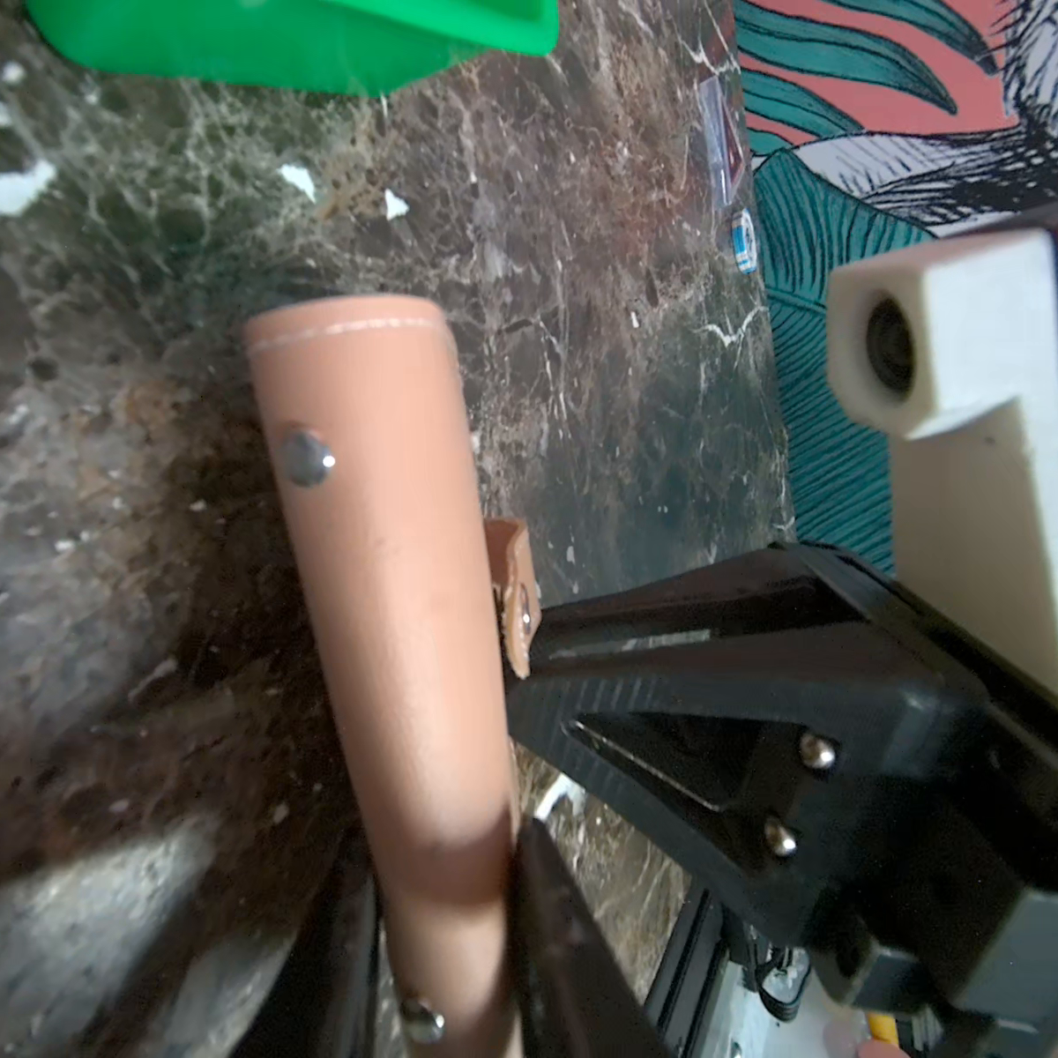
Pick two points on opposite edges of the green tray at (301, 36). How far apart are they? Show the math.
Actual size ≈ 8.6 cm
Edges: (54, 48), (553, 48)
Apparent size = 553 - 54 = 499 px
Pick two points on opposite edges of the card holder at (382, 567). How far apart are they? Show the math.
Actual size ≈ 9.3 cm
Edges: (350, 296), (513, 985)
Apparent size = sqrt((513 - 350)^2 + (985 - 296)^2) = 708 px
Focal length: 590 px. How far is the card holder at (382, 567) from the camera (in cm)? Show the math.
Depth = focal length * actual size / apparent size = 590 * 9.3 / 708 = 7.8 cm
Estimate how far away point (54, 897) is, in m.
0.078
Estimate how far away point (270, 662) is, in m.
0.105
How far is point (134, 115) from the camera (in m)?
0.093
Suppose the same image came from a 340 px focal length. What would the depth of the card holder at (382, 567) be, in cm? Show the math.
Depth = focal length * actual size / apparent size = 340 * 9.3 / 708 = 4.5 cm
